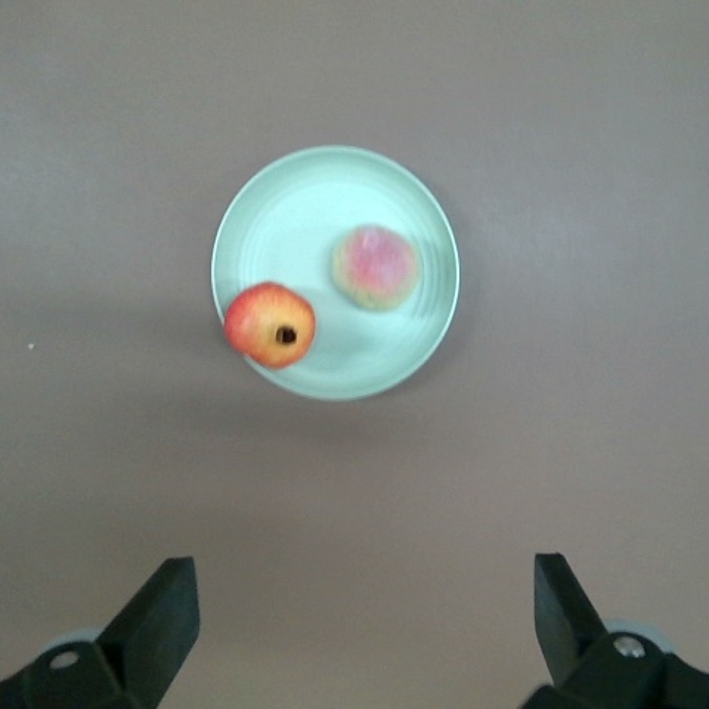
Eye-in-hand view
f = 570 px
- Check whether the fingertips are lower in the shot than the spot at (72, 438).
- Yes.
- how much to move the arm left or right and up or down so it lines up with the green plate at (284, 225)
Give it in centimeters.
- Left by 9.6 cm and up by 13.8 cm.
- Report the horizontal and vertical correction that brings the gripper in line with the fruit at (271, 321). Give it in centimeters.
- Left by 9.6 cm and up by 5.3 cm.
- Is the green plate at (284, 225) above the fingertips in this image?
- Yes.
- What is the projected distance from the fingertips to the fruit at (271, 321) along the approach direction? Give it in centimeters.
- Approx. 31.6 cm.
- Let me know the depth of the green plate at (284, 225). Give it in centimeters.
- Approx. 52.7 cm.
